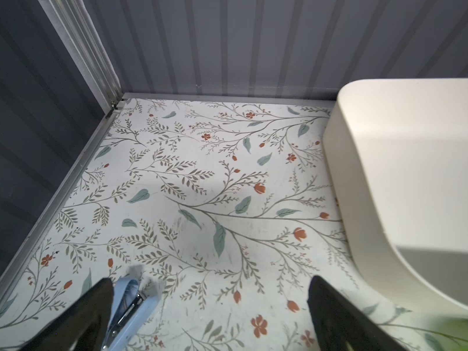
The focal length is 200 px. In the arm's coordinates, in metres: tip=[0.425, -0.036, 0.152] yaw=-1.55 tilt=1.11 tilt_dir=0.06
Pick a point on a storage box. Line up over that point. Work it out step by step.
Storage box: at (414, 167)
Where the gripper would land: (218, 311)
Gap right in the image ~ 0.274 m
Gap up in the image ~ 0.153 m
Image right, in the arm's axes = (cos(yaw), sin(yaw)) = (cos(-1.55), sin(-1.55)) = (0.021, -1.000)
Image up, in the arm's axes = (-sin(yaw), cos(yaw)) = (1.000, 0.021)
Move = gap right * image right + gap up * image up = 0.274 * (0.021, -1.000) + 0.153 * (1.000, 0.021) = (0.159, -0.271) m
Target = tip + move = (0.425, -0.036) + (0.159, -0.271) = (0.584, -0.307) m
Distance to move = sqrt(0.159**2 + (-0.271)**2) = 0.314 m
Already lined up (within 0.02 m)? 0.314 >= 0.02, so no
